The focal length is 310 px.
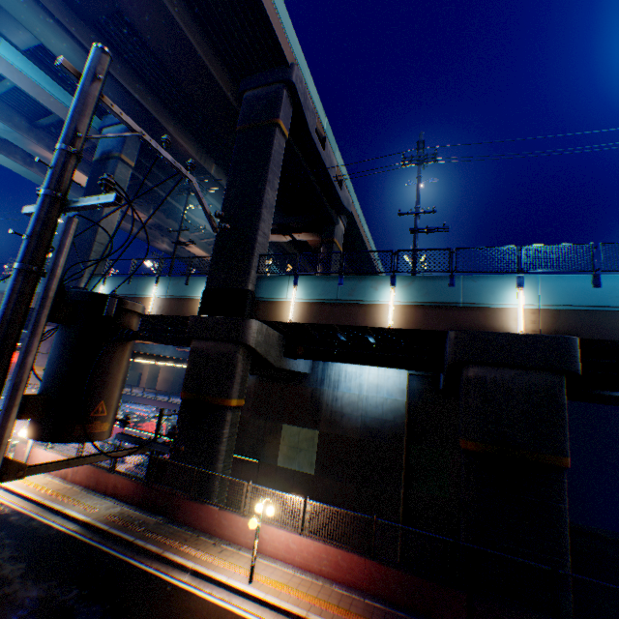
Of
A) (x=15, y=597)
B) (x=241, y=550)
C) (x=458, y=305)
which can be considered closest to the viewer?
(x=15, y=597)

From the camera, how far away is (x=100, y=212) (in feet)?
76.7

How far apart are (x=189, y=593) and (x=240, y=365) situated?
29.0 ft

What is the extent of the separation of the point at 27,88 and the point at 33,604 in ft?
103

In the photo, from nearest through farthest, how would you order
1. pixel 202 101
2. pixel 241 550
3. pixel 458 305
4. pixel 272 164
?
1. pixel 241 550
2. pixel 458 305
3. pixel 272 164
4. pixel 202 101

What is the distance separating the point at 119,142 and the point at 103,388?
28580mm

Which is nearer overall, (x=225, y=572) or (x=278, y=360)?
(x=225, y=572)

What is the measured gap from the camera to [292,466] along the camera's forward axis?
2300cm

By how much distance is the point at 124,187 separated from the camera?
2484 centimetres

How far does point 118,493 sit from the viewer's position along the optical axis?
14.4 m

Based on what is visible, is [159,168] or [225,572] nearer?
[225,572]

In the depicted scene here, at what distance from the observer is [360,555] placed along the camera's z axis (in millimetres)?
10430

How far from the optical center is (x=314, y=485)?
2212 cm

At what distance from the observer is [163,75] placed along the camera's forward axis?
2170cm

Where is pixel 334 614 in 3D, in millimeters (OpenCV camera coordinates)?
(718, 8889, 9016)

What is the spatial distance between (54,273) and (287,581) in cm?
1186

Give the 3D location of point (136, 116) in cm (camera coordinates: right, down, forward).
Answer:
(-1313, -1468, 2355)

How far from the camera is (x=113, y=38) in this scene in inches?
770

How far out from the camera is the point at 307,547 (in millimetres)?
11047

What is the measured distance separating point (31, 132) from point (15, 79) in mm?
4649

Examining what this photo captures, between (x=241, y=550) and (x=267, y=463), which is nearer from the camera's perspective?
(x=241, y=550)

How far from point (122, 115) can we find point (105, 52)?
2.09 feet

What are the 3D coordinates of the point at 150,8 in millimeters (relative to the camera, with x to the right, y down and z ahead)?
(-8305, -15727, 16156)
